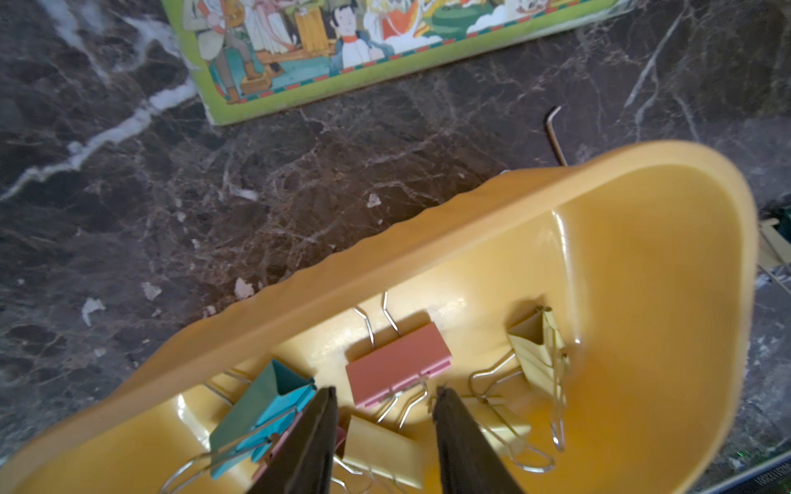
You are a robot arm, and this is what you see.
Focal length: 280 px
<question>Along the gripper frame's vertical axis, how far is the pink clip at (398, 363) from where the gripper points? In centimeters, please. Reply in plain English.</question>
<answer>The up/down move of the end effector in its own frame that lines it up with the pink clip at (398, 363) is 2.3 cm down.</answer>
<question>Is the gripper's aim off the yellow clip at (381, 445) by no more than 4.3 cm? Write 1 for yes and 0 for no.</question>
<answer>0</answer>
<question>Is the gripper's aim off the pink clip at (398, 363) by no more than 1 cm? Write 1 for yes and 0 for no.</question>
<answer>0</answer>
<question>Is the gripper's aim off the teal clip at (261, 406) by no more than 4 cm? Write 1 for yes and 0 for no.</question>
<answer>0</answer>
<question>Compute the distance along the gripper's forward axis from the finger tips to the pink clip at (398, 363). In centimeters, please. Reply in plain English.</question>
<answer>Ignoring sideways offset, the pink clip at (398, 363) is ahead of the fingertips along the approach axis by 3.6 cm.</answer>
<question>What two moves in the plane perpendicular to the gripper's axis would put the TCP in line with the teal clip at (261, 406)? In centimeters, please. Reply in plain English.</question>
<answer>The sideways and vertical offset from the gripper's axis to the teal clip at (261, 406) is 5.5 cm to the left and 2.7 cm down.</answer>
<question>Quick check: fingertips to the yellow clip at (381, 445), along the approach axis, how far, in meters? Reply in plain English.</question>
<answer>The yellow clip at (381, 445) lies ahead of the gripper tips, along the gripper axis, by 0.025 m.</answer>
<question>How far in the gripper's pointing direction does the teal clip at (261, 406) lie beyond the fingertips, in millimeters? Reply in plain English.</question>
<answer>In the gripper's forward direction, the gap from the tips to the teal clip at (261, 406) measures 17 mm.</answer>
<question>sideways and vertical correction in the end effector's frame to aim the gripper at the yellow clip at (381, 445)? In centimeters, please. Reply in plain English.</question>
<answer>In the gripper frame, pointing the fingers straight at the yellow clip at (381, 445) calls for a shift of 0.3 cm to the left and 6.9 cm down.</answer>
